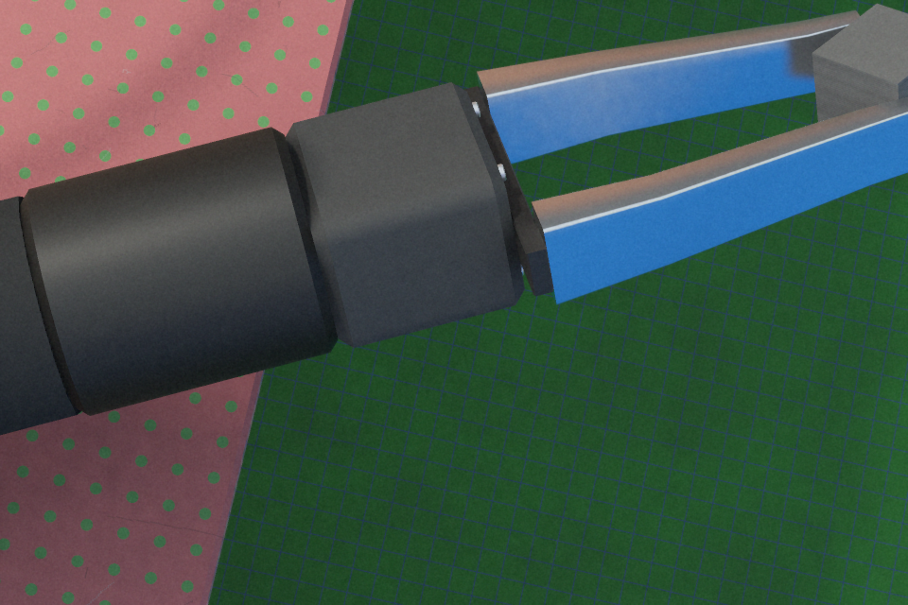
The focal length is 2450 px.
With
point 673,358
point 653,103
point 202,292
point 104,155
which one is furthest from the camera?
point 673,358

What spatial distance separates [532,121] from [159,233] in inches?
4.99

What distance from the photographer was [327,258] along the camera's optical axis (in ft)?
2.227

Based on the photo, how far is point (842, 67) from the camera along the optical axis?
2.321 feet

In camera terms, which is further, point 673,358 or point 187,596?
point 673,358

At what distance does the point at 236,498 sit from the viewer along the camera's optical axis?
1405 mm

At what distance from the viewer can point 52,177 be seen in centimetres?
80.6

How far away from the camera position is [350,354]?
1.428 metres

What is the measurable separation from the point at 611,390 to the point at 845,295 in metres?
0.154

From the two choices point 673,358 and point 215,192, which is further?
point 673,358

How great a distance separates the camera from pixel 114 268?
673mm

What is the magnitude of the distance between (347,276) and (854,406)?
32.13 inches

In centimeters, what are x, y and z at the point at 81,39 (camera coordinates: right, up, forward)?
(-12.4, 8.8, 81.6)

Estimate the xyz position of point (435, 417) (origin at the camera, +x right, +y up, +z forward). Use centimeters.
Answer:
(-1.1, -6.7, 142.6)

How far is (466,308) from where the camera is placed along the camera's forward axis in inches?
27.47

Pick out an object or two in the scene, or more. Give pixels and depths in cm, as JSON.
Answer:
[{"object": "block", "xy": [863, 63], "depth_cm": 70.5}]

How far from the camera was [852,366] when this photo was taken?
145.5cm

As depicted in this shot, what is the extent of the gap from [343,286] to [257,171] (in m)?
0.040
